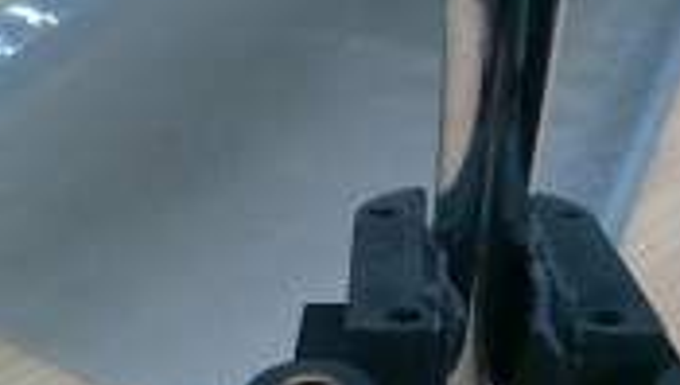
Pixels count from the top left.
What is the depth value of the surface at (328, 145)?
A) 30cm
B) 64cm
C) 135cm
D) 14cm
A) 30cm
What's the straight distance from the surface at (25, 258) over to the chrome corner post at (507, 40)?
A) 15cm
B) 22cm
B) 22cm
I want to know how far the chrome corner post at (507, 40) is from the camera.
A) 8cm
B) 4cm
A) 8cm
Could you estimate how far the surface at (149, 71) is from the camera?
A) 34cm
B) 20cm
A) 34cm
